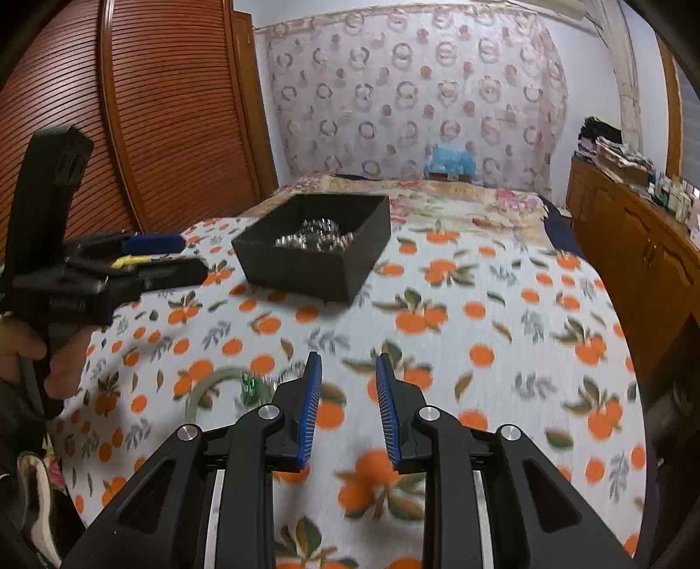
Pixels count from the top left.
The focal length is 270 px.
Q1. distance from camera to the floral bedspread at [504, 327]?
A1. About 20.0 centimetres.

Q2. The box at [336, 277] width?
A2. About 15.9 centimetres.

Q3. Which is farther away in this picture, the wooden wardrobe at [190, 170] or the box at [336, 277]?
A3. The wooden wardrobe.

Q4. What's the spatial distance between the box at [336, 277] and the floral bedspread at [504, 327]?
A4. About 15.0 centimetres.

